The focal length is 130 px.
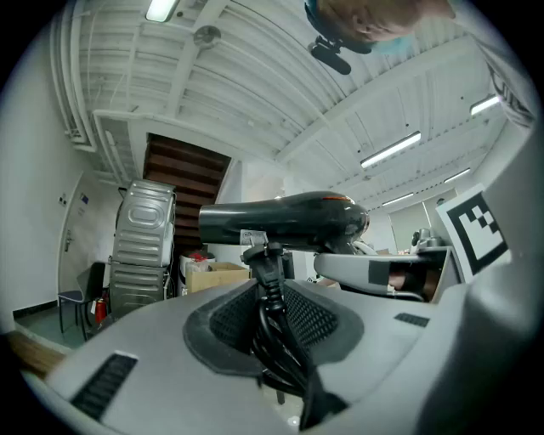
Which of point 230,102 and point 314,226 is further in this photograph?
point 230,102

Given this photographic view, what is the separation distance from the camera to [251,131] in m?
1.611

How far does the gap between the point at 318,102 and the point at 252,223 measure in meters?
1.951

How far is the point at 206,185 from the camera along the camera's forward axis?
81.65 inches

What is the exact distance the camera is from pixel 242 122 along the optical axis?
1.464m

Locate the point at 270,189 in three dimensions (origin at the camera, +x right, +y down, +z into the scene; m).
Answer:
(-0.020, -0.538, 2.397)

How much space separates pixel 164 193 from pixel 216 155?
40.88 inches

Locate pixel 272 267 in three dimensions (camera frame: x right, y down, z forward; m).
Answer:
(0.001, 0.043, 0.106)

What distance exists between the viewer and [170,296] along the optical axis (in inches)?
38.54

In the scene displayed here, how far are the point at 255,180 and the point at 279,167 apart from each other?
0.447 m

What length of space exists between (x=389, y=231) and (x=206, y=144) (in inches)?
230.00

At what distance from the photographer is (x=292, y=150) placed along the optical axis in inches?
71.49

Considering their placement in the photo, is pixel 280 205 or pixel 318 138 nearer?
pixel 280 205

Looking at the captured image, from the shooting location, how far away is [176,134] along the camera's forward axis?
119.8 cm

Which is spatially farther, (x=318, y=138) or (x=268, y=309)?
(x=318, y=138)

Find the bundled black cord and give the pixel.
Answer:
[272, 332]

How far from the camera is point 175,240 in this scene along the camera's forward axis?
236.4 centimetres

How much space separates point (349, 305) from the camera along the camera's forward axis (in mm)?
57
